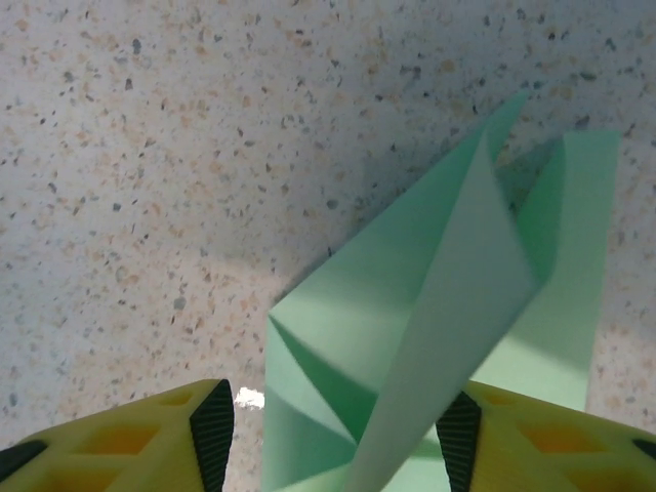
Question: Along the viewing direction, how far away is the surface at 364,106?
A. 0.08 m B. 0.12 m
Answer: B.

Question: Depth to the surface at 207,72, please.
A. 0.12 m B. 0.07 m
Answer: A.

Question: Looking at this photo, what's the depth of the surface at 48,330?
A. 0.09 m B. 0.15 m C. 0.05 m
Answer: B.

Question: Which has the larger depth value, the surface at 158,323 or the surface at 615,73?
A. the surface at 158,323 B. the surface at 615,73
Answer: A.

